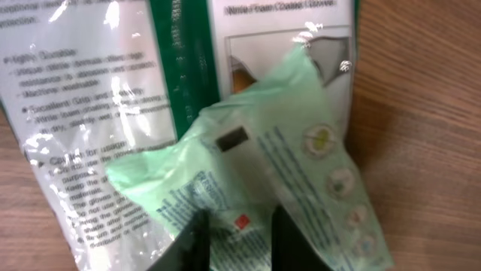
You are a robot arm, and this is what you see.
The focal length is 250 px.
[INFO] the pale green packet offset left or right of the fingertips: right by 0.8 cm
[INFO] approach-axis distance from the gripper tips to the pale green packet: 1.1 cm
